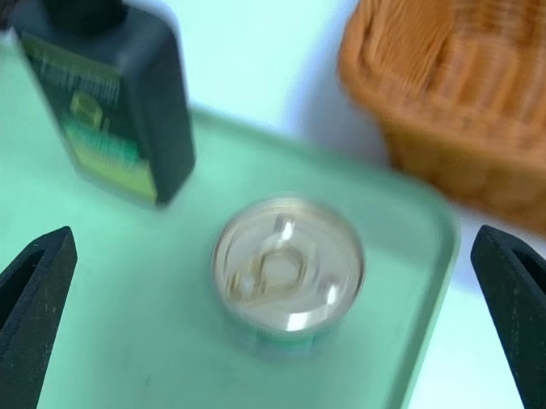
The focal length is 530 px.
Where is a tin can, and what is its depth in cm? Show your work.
Position in the image: (289, 265)
Edge pixels: (233, 218), (337, 322)
Size in pixels = sqrt((337 - 233)^2 + (322 - 218)^2) = 147 px
Physical size ≈ 6.7 cm
Depth = focal length * physical size / size in pixels = 530 * 6.7 / 147 = 24.2 cm
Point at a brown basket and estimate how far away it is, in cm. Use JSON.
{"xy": [530, 75], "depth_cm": 31.5}
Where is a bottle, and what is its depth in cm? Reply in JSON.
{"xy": [102, 47], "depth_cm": 20.2}
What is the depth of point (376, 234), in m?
0.28
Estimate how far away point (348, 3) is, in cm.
38.4
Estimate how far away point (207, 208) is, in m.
0.29
